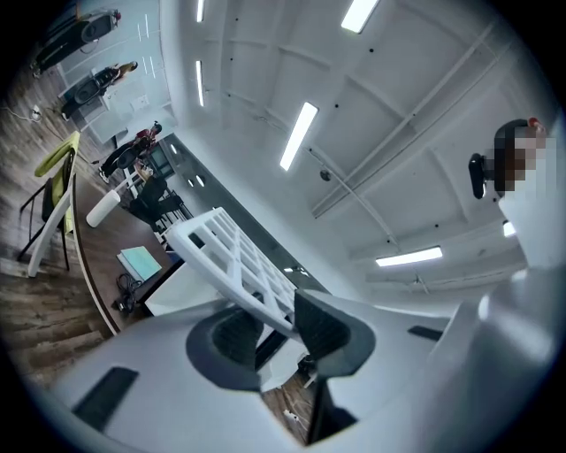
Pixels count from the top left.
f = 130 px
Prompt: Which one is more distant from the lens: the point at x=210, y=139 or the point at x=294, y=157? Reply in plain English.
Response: The point at x=210, y=139 is deeper.

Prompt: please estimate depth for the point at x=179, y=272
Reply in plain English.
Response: Roughly 0.37 m from the viewpoint.

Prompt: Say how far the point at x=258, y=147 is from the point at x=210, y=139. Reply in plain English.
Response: I get 1.64 m.

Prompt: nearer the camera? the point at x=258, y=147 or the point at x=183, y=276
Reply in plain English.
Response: the point at x=183, y=276

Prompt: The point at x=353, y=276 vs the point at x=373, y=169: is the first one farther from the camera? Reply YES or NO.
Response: YES.

